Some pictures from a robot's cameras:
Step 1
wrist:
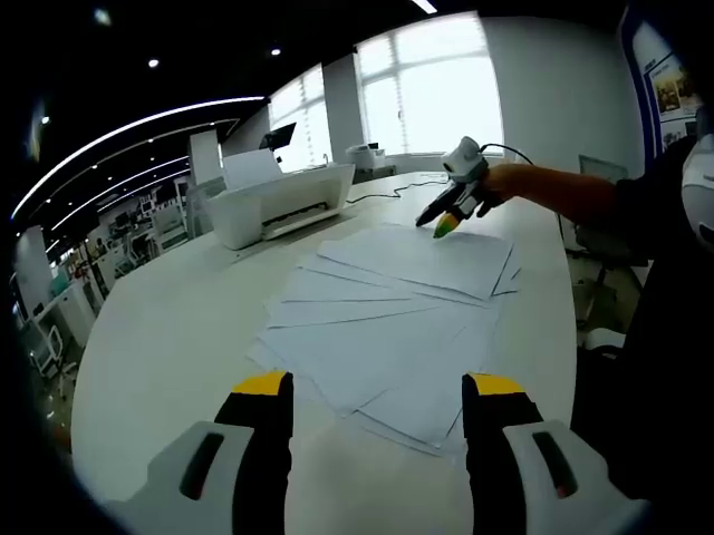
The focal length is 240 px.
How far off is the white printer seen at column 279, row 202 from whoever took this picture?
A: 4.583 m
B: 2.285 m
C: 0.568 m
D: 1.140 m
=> C
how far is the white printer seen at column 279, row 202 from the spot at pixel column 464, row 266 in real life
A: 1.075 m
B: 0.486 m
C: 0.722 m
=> B
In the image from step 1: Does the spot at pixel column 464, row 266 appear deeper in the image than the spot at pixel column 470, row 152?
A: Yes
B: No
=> B
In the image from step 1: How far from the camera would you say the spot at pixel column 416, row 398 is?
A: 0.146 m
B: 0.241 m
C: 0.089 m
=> A
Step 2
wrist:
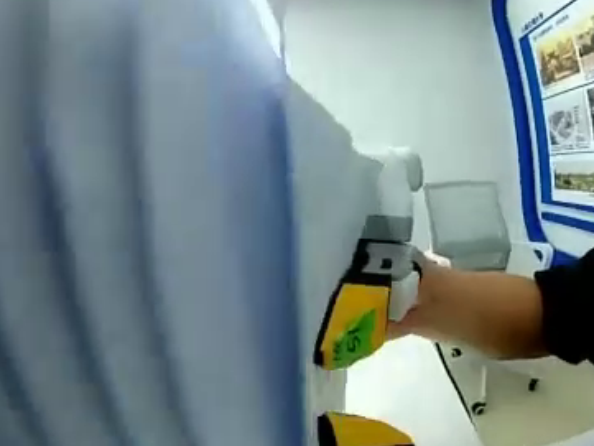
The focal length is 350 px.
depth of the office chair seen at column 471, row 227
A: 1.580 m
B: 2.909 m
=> A
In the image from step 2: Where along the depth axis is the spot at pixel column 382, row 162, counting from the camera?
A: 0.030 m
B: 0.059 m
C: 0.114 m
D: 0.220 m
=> D
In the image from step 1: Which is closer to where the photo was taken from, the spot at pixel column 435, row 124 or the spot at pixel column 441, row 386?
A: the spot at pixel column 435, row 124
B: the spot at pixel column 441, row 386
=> B
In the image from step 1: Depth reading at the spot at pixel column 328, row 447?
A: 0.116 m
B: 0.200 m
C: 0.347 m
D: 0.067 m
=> A
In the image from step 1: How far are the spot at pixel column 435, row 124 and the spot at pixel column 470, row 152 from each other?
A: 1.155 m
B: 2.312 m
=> B
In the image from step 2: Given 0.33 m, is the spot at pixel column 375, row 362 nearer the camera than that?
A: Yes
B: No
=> B
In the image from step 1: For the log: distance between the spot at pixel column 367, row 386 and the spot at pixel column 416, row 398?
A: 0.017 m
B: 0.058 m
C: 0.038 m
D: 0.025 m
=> C
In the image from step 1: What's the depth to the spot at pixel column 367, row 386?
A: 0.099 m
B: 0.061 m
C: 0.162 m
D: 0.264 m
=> C
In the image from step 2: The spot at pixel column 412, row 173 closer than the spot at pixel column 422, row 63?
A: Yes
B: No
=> A
